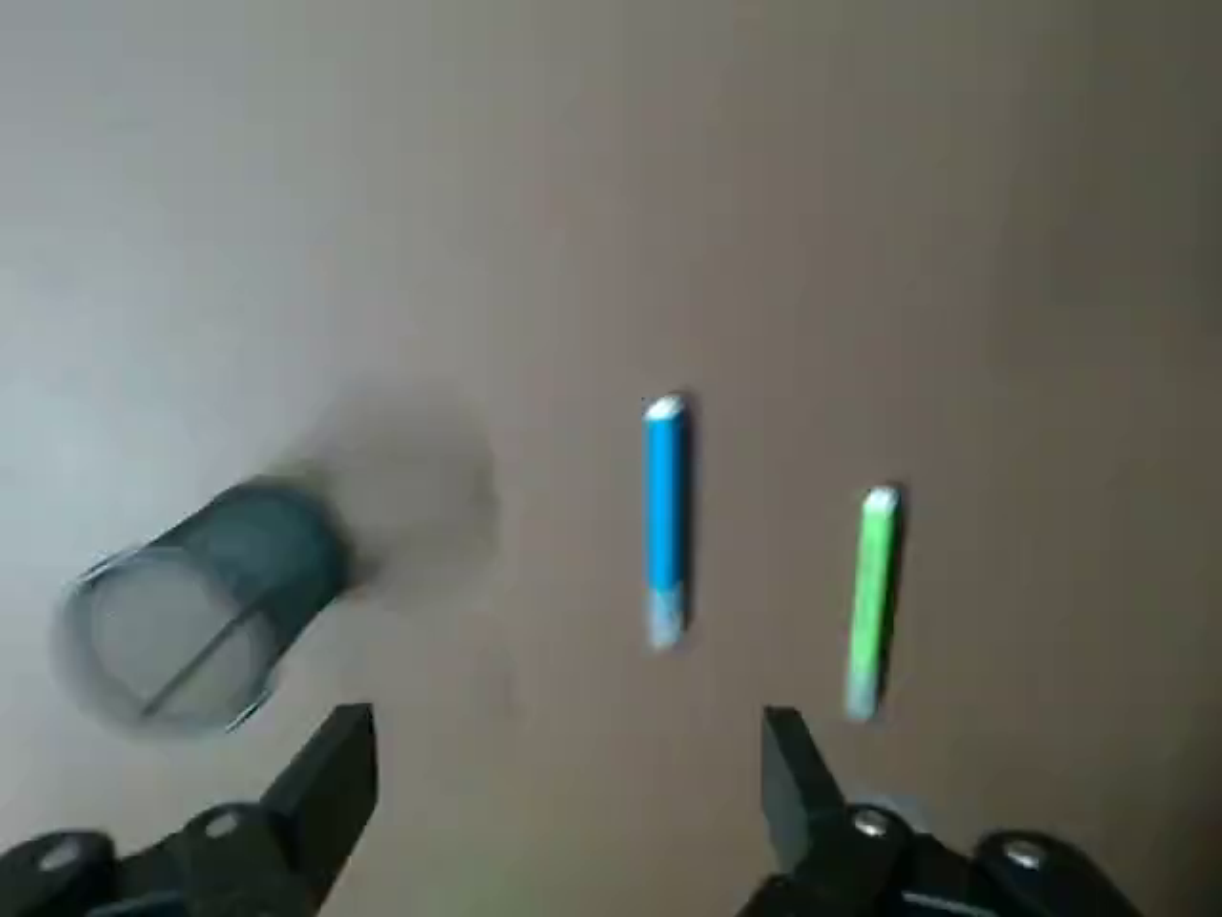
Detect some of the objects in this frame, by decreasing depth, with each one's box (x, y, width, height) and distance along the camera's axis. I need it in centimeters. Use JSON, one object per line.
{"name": "green marker", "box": [846, 485, 55, 237], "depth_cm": 36.5}
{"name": "blue marker", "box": [643, 394, 44, 256], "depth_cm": 35.2}

